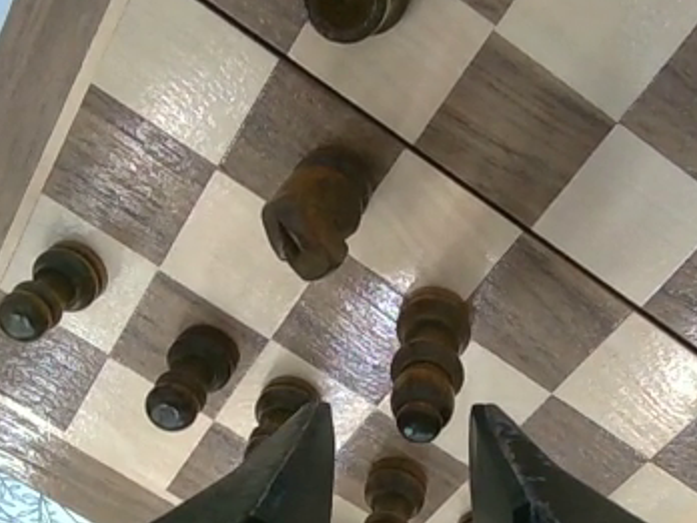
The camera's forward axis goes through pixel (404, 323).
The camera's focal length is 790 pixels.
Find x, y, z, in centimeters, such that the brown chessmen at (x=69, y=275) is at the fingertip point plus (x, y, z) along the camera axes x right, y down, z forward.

[-7.3, -3.0, 2.6]

